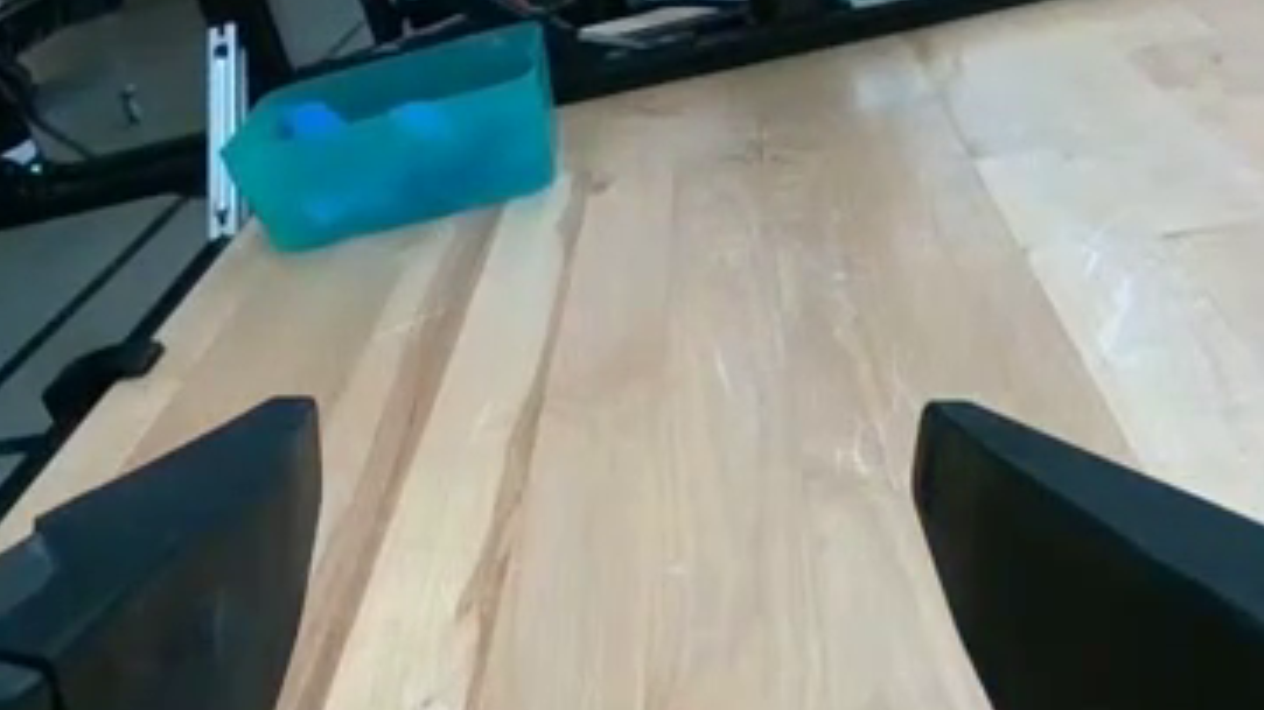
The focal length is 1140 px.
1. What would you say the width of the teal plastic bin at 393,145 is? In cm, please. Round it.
18 cm.
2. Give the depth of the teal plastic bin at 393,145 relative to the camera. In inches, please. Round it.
24 in.
